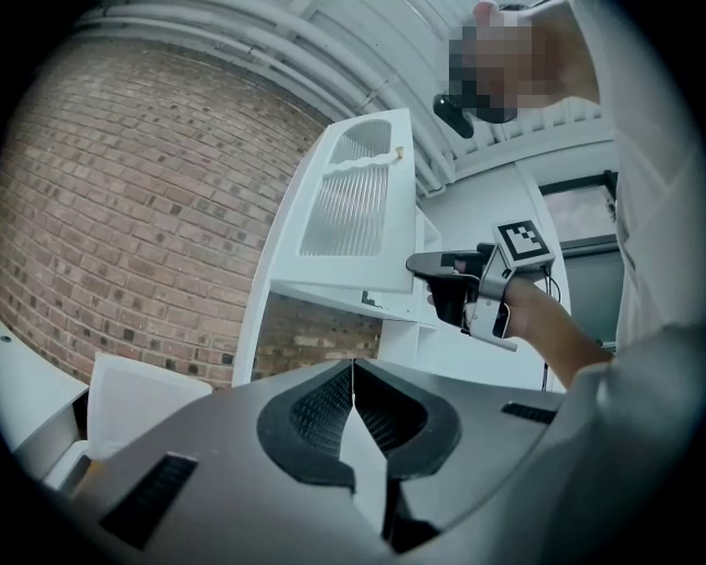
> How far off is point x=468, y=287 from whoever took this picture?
0.20 m
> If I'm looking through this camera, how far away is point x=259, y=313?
0.34 m
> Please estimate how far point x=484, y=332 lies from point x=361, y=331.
0.84 m
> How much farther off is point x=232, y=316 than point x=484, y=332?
0.38 m
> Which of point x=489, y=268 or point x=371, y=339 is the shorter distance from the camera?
point x=489, y=268
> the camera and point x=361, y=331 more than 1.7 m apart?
no
